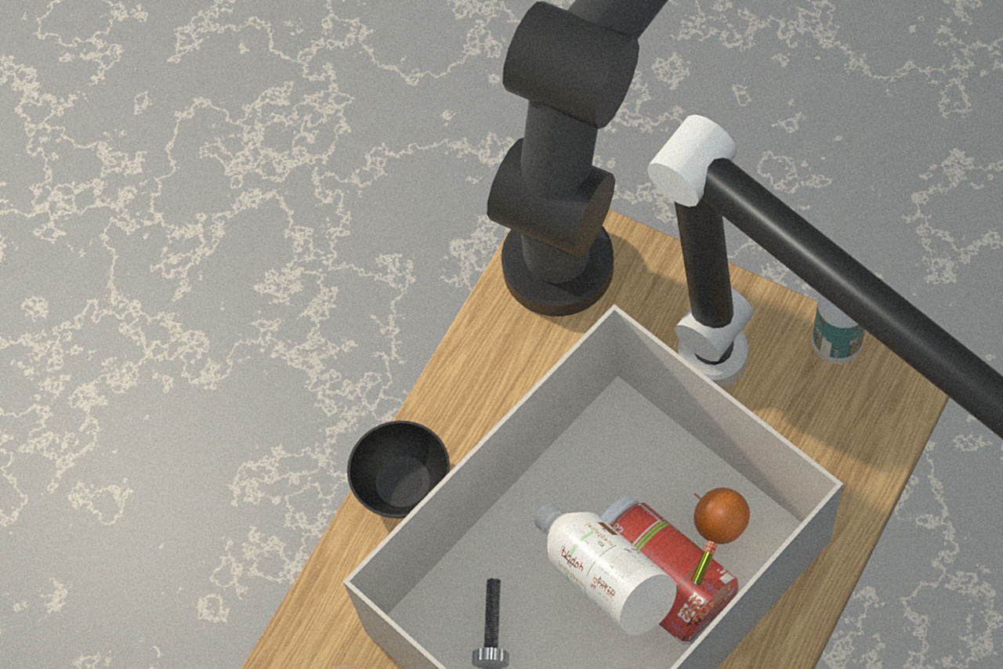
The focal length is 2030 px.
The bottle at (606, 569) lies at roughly 197cm from the camera.
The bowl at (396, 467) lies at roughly 221cm from the camera.
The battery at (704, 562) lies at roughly 203cm from the camera.
